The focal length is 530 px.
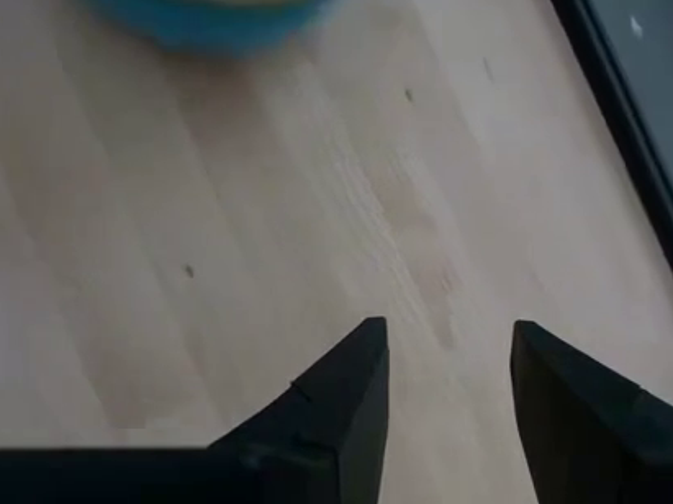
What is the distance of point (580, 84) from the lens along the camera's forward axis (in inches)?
15.52

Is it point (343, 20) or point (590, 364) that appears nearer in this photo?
point (590, 364)

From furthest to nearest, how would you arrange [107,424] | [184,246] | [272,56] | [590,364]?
[272,56], [184,246], [107,424], [590,364]

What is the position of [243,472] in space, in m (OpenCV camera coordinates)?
(-0.006, 0.015, 0.037)

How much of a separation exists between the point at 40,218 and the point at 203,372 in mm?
103

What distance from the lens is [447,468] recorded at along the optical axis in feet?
0.979

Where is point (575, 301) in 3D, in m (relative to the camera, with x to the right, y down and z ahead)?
(0.166, 0.035, 0.352)

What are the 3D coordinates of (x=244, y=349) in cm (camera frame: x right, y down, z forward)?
(-4.5, 4.9, 27.6)

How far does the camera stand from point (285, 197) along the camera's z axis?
0.299 metres

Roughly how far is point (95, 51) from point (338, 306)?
181 mm

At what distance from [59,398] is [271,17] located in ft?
0.640

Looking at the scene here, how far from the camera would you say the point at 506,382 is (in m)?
0.322

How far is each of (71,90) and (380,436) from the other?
257mm

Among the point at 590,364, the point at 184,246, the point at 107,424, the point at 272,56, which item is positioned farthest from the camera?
the point at 272,56

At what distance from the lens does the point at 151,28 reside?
0.249 m

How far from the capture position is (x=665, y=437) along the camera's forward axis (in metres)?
0.057

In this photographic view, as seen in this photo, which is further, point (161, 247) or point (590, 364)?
point (161, 247)

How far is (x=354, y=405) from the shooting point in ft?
0.229

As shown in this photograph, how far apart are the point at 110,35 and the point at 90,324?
149 mm

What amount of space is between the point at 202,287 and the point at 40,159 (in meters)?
0.095

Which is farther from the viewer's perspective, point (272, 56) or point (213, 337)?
point (272, 56)

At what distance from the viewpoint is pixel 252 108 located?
11.99 inches

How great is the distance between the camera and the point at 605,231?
1.225ft
